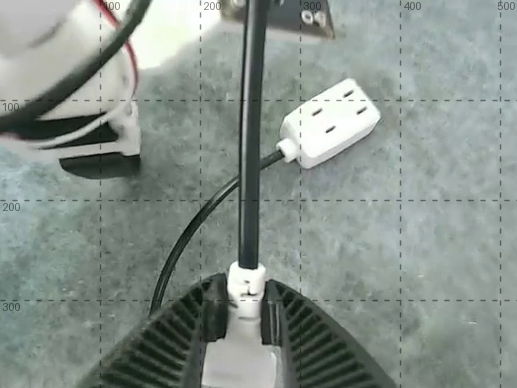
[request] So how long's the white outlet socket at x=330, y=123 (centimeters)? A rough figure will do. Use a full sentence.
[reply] The longest visible dimension of the white outlet socket at x=330, y=123 is 5 centimetres.
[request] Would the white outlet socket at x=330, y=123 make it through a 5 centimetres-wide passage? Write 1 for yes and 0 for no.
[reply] 1
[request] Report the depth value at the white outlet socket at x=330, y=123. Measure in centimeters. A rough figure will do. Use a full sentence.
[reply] Along the camera's viewing axis, the white outlet socket at x=330, y=123 is 22 centimetres out.
